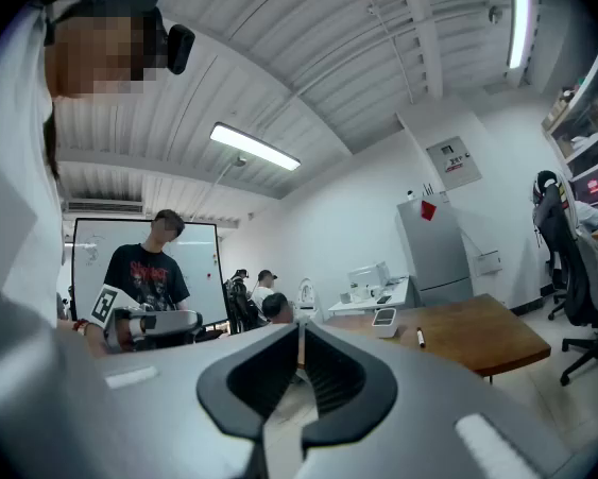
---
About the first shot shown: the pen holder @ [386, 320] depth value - 0.63 m
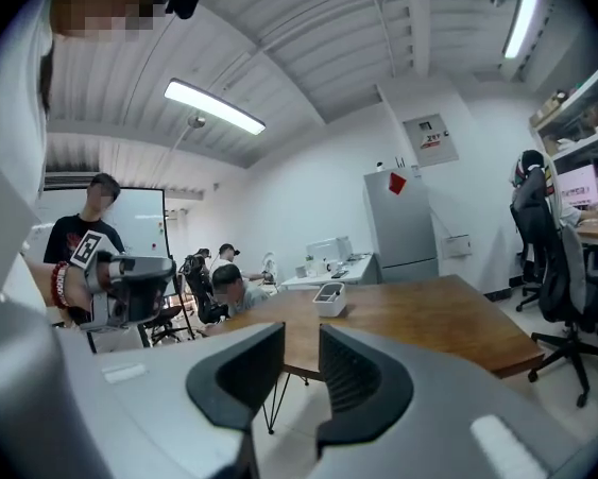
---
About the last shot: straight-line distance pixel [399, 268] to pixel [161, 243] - 2.02 m
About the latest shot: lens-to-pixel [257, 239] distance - 2.92 m
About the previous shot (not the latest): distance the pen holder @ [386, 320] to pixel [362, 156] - 2.44 m
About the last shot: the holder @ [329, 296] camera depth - 0.60 m
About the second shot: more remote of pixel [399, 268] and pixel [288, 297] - Pixel [399, 268]
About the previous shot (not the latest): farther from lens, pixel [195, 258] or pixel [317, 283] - Pixel [317, 283]
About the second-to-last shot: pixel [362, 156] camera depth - 2.29 m
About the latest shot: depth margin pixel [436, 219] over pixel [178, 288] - 0.25 m
